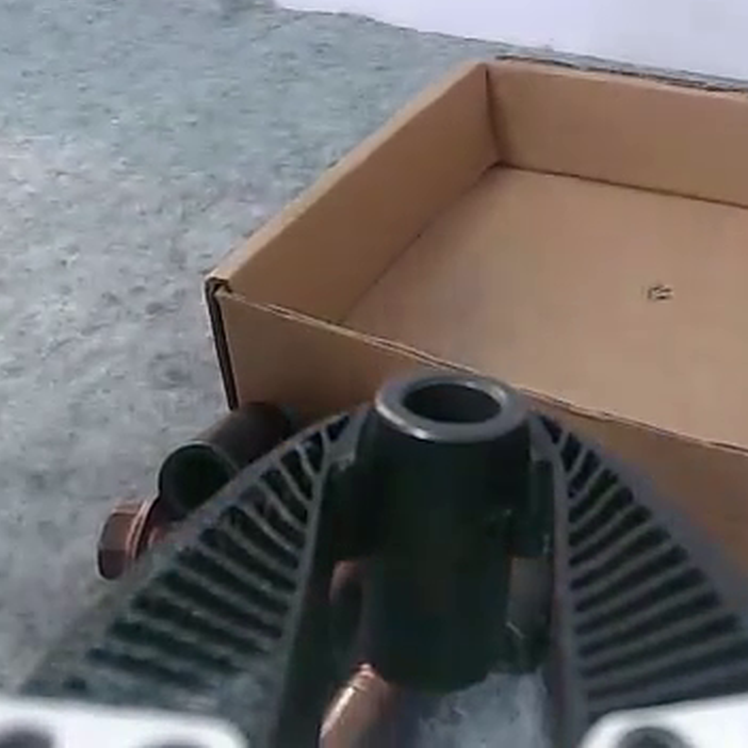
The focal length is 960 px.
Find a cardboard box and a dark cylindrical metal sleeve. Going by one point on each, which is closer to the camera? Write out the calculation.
Cardboard box: pixel (606, 241), depth: about 30.6 cm
Dark cylindrical metal sleeve: pixel (446, 437), depth: about 10.7 cm
Depths: 10.7 < 30.6
Closer to the camera: dark cylindrical metal sleeve
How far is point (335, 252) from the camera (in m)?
0.262
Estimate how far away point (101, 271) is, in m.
0.297
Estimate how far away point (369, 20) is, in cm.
48.7
